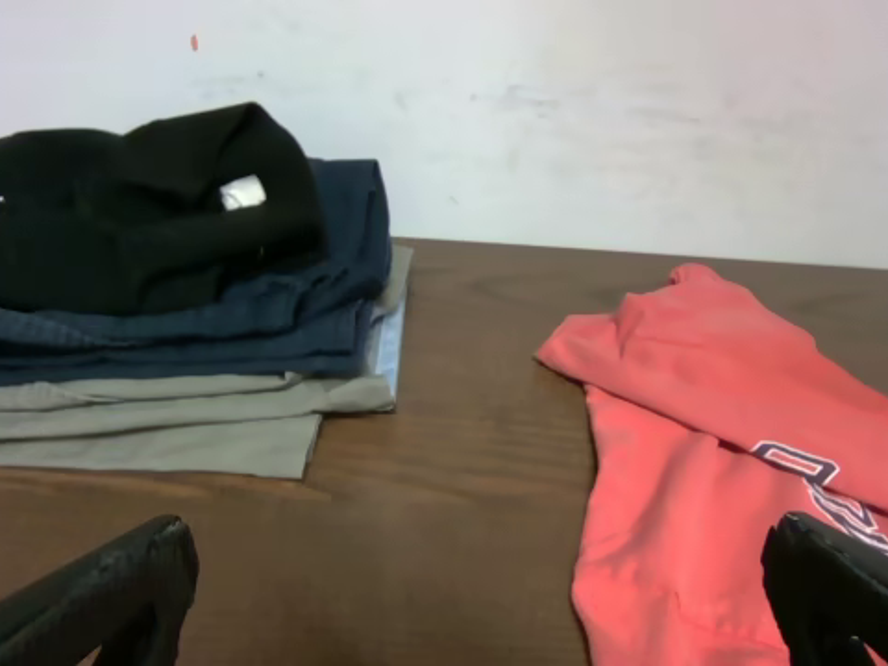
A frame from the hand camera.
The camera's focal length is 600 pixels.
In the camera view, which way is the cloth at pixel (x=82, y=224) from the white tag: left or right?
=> Left.
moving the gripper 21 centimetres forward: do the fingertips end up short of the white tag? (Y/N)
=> Y.
